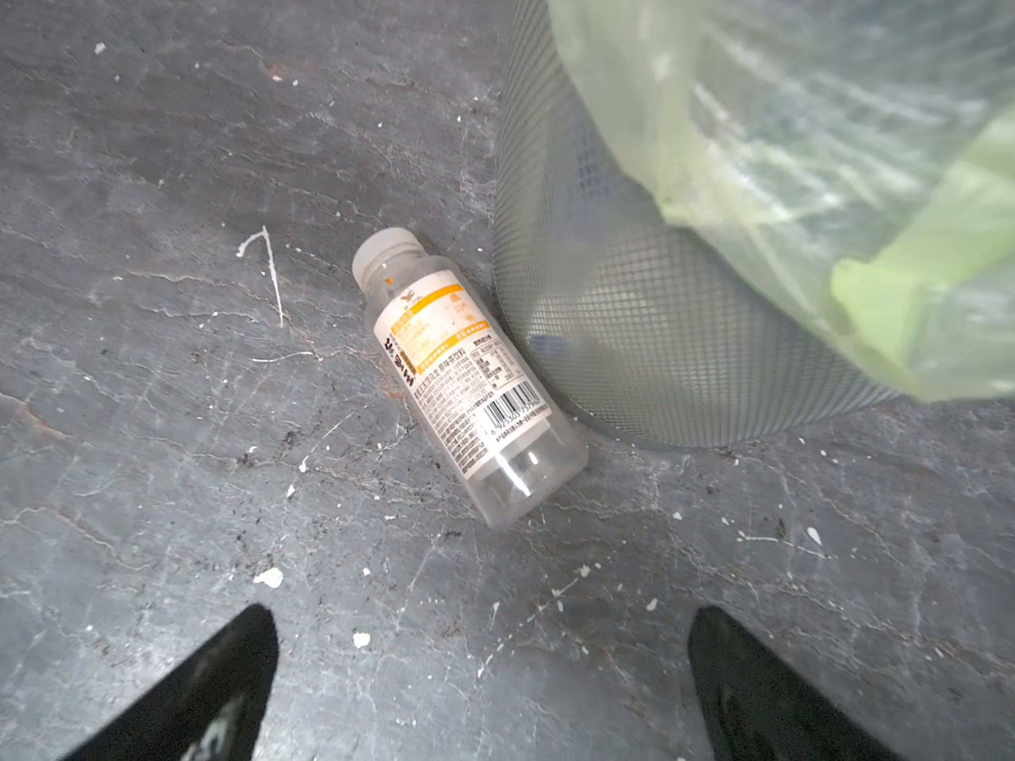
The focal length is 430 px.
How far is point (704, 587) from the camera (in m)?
0.22
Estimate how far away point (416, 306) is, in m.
0.20
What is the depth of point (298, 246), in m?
0.27
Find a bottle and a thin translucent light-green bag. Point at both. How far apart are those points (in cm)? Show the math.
Bottle: at (510, 444), depth ≈ 18.1 cm
Thin translucent light-green bag: at (884, 147), depth ≈ 5.9 cm
Difference across the image ≈ 7.2 cm
Depth difference = 18.1 - 5.9 = 12.2 cm
Total distance = sqrt(difference across the image^2 + depth difference^2) = sqrt(7.2^2 + 12.2^2) = 14.2 cm
